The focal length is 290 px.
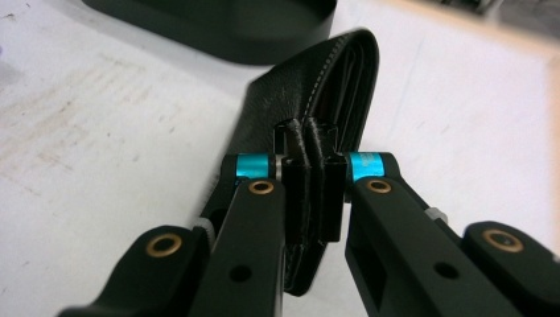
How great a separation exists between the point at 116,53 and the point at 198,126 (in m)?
0.117

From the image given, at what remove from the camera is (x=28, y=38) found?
25.9cm

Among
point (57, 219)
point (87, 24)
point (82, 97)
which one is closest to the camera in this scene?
point (57, 219)

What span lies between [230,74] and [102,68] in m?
0.109

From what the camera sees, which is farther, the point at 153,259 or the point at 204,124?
the point at 204,124

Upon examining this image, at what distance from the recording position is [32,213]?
0.558 feet

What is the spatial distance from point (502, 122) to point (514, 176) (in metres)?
0.056

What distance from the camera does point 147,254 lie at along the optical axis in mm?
57

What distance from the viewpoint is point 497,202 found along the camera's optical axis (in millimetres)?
196

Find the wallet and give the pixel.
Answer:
(330,86)

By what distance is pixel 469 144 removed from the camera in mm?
224

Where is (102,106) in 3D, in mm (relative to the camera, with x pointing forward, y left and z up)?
(220, 137, 40)

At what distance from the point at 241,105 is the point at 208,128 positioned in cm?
3.4

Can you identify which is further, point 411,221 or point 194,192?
point 194,192

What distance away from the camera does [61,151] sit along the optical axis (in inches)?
7.69

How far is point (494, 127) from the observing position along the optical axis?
23.6cm

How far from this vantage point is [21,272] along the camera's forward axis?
15.2 centimetres

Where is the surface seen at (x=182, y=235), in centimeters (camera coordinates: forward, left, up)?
(6.3, 2.1, -1.7)
